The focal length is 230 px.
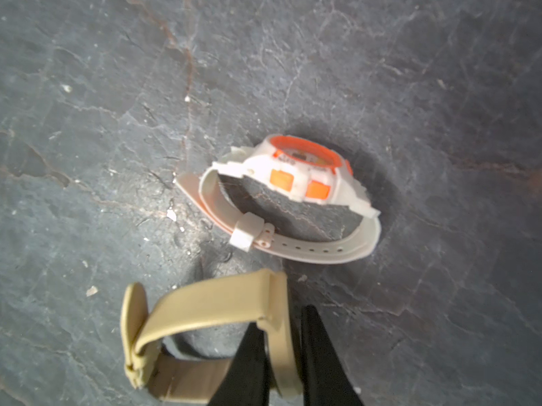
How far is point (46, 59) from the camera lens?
106mm

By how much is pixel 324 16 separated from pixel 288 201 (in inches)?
2.76

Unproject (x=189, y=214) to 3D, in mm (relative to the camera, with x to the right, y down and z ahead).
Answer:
(-36, 5, 104)

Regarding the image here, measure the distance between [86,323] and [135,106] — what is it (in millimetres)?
100

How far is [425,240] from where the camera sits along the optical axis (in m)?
0.090

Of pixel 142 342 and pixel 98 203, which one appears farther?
pixel 98 203

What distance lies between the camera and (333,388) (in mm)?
60

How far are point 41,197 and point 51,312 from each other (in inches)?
2.10

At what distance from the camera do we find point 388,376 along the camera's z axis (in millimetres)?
99

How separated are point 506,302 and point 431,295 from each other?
0.095 ft

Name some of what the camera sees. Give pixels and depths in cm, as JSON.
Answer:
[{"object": "table", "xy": [68, 140], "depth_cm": 10.9}]

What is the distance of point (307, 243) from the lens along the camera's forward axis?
0.316ft

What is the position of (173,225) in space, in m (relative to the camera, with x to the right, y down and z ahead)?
(-0.044, 0.009, 0.106)

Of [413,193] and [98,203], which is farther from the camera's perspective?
[98,203]

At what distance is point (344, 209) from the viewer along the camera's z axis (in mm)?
93

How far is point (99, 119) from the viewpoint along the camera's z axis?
4.16 inches

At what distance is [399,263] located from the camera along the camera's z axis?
0.093 metres
